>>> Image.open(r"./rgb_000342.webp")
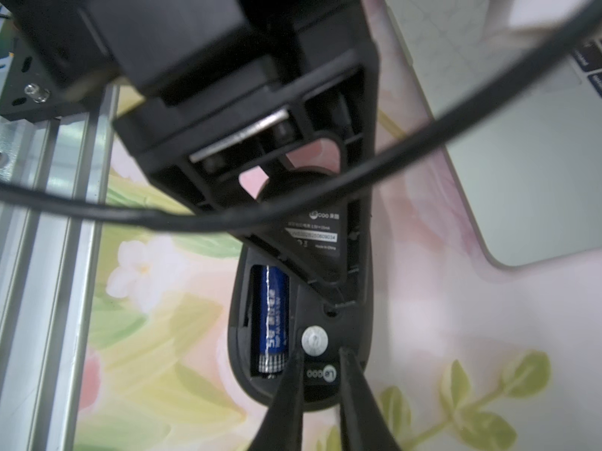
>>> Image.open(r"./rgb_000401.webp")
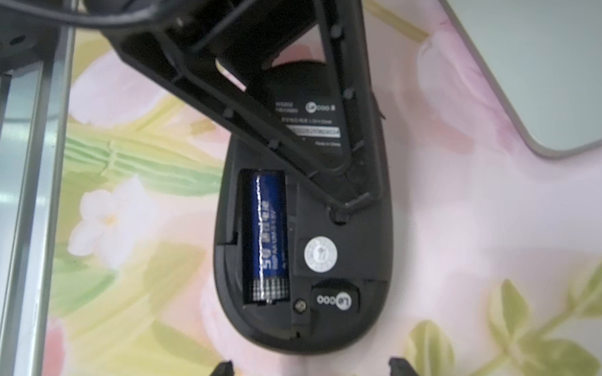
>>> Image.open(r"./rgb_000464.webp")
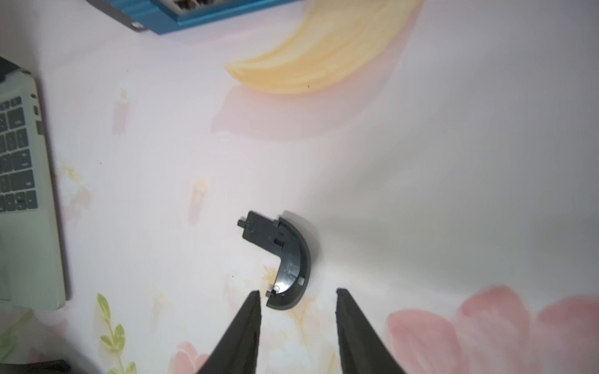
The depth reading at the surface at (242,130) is 145 mm.
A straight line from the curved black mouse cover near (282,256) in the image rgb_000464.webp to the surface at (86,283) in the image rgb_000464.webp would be 209 mm long.
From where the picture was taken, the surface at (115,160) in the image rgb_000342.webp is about 184 mm away.
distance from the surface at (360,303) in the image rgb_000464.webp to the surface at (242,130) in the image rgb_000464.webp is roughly 130 mm
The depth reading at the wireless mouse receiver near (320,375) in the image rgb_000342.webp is 97 mm.
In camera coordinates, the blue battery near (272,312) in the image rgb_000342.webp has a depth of 106 mm.
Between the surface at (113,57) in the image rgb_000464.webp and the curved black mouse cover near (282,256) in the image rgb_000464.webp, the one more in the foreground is the curved black mouse cover near (282,256) in the image rgb_000464.webp.
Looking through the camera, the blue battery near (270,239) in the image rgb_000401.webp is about 111 mm away.
